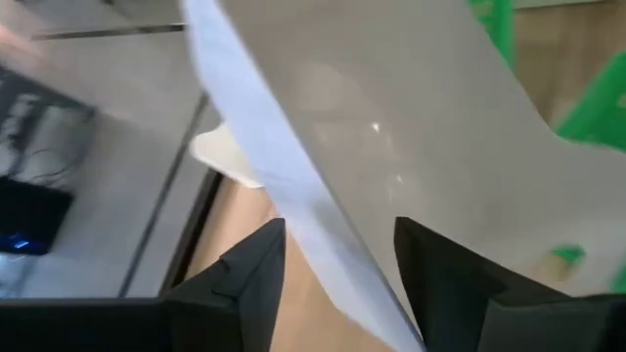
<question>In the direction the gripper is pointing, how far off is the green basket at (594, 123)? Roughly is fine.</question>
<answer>0.17 m</answer>
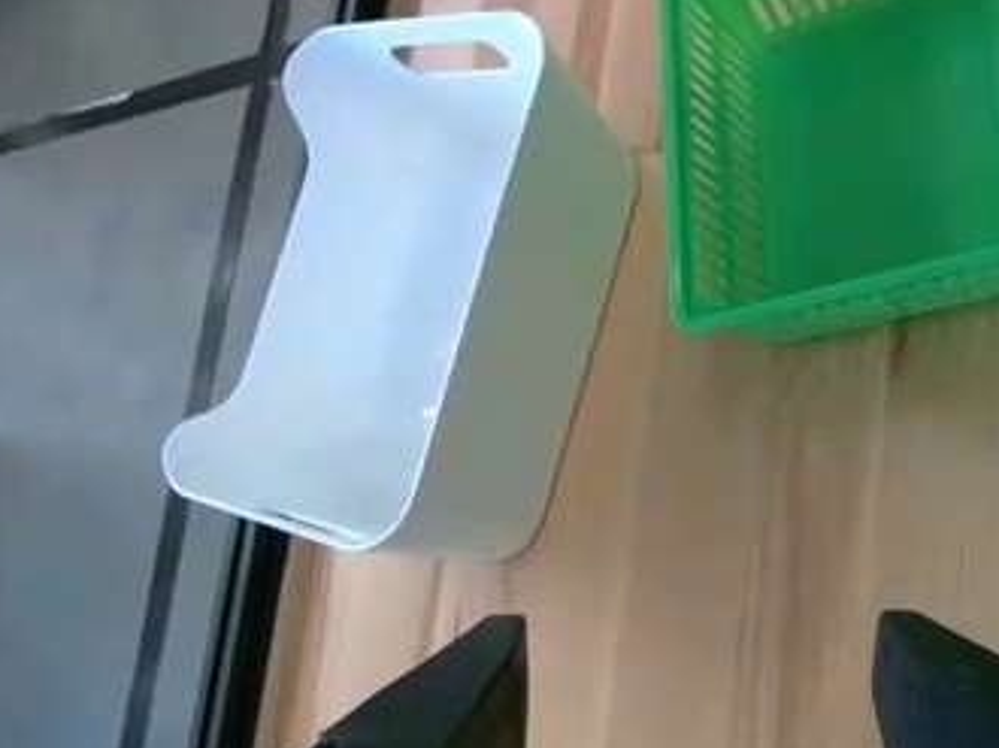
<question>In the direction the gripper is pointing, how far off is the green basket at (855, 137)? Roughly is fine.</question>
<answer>0.28 m</answer>
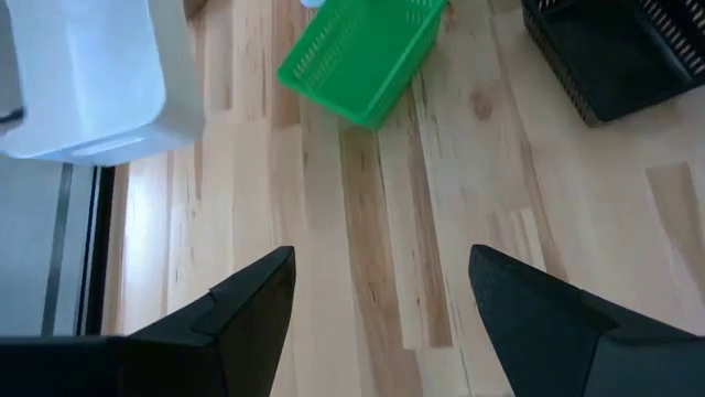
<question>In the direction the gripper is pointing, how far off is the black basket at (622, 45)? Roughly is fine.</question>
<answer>0.27 m</answer>
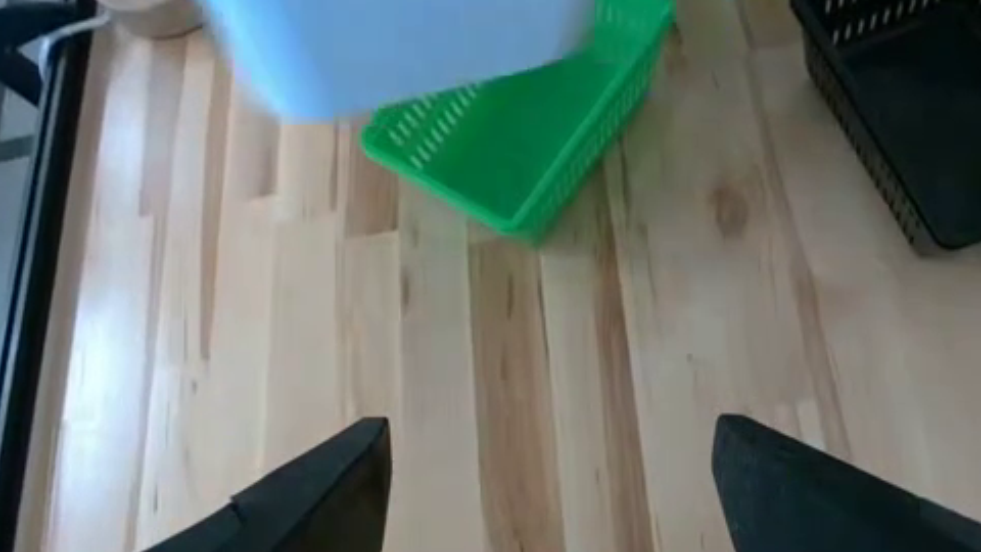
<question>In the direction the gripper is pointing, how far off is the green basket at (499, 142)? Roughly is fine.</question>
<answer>0.34 m</answer>
